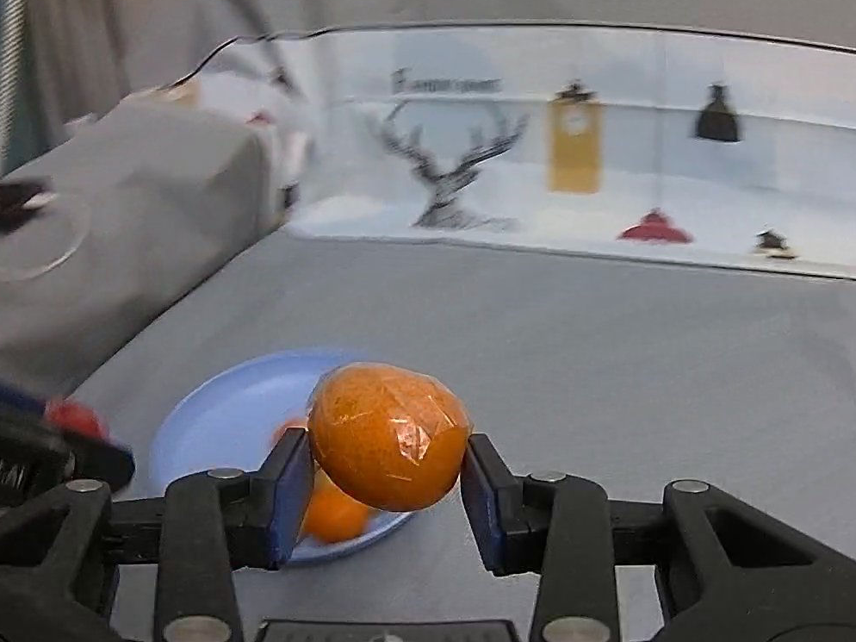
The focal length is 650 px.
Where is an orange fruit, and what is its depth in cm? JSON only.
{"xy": [387, 432], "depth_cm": 13.0}
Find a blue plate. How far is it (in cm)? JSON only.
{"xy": [230, 416], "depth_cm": 46.1}
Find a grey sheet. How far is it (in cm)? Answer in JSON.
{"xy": [632, 377], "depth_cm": 47.7}
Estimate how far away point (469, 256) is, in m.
0.670
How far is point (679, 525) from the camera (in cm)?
7.8
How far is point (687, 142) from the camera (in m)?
0.660
